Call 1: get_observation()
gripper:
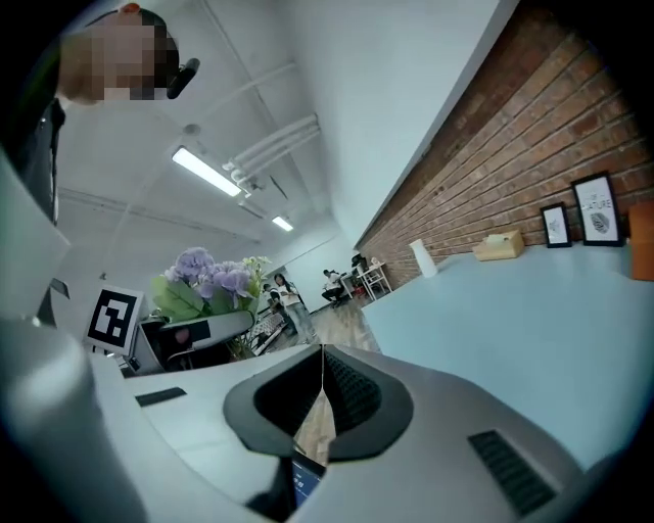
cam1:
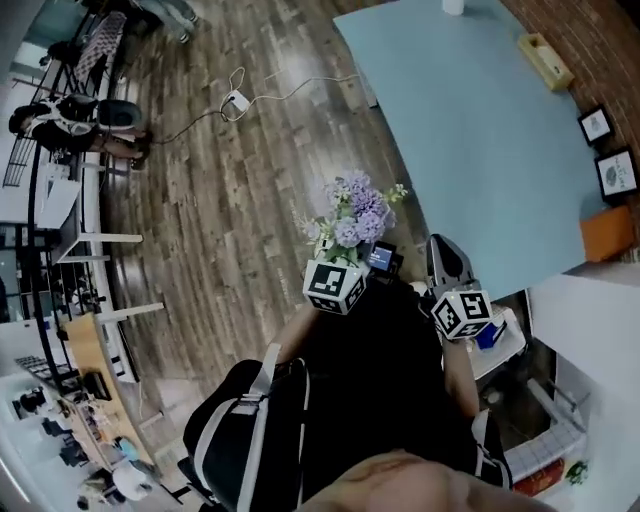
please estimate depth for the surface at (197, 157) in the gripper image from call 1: About 1.25 metres.
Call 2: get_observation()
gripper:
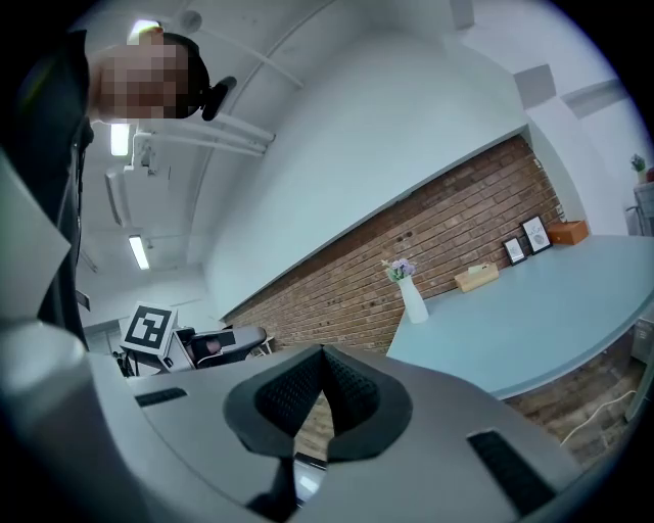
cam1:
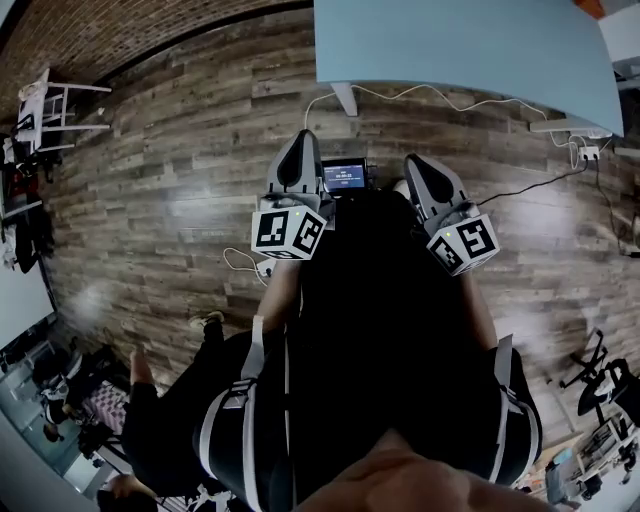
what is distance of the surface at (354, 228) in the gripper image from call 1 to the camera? About 3.31 metres.
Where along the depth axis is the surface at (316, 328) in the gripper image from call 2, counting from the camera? About 1.54 metres.
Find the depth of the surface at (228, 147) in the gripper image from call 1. About 1.67 metres.
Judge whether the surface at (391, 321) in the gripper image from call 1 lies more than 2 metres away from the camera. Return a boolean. False
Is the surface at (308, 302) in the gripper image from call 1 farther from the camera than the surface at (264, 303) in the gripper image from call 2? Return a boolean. True
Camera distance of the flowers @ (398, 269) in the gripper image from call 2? About 0.70 metres.
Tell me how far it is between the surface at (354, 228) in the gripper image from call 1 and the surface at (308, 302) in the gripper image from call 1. About 3.17 metres.
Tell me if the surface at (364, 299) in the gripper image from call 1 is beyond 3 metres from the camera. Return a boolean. True
